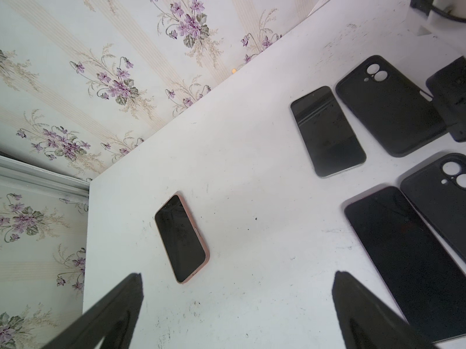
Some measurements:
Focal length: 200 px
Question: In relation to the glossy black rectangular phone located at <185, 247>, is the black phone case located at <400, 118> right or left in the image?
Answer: right

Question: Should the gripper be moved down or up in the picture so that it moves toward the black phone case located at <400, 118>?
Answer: up

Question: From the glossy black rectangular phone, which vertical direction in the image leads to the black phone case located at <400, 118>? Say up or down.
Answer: up

